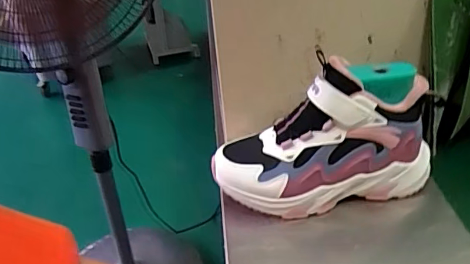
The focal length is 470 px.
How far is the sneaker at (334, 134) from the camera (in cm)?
48.9
